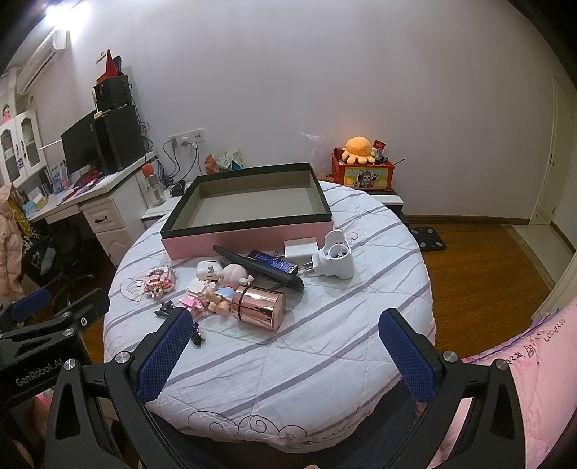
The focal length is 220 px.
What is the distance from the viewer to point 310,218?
0.327 metres

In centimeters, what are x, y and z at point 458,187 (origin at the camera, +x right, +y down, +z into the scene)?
(137.2, -47.6, 131.2)

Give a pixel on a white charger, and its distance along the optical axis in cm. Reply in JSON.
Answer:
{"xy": [301, 249], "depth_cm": 32.7}

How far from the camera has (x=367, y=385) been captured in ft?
0.606

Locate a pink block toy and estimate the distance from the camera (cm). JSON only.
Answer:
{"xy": [158, 280], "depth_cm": 29.6}

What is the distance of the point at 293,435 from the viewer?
0.160 metres

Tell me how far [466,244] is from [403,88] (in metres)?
1.240

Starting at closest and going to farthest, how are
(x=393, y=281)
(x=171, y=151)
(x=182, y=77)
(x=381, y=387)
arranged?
(x=381, y=387) < (x=393, y=281) < (x=182, y=77) < (x=171, y=151)

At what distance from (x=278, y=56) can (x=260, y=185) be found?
948 mm

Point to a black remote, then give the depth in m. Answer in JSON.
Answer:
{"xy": [260, 267], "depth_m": 0.282}

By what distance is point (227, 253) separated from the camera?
31.3 centimetres

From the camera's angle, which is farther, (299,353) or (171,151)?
(171,151)

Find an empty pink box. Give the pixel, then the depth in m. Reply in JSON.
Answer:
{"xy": [249, 236], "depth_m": 0.340}

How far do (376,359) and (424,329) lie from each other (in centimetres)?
8.9

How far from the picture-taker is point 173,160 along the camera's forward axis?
4.120 feet

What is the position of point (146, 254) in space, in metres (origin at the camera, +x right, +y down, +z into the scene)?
(-0.266, 0.014, 0.373)

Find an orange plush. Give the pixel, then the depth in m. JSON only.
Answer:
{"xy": [359, 149], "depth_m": 1.048}

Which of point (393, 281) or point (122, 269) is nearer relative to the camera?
point (393, 281)

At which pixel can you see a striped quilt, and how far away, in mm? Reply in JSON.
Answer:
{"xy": [325, 325], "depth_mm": 245}

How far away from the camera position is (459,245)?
1.324 meters

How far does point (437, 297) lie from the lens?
3.390 feet

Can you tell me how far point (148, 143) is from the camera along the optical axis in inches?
46.34

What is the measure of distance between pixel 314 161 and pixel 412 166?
0.694 m
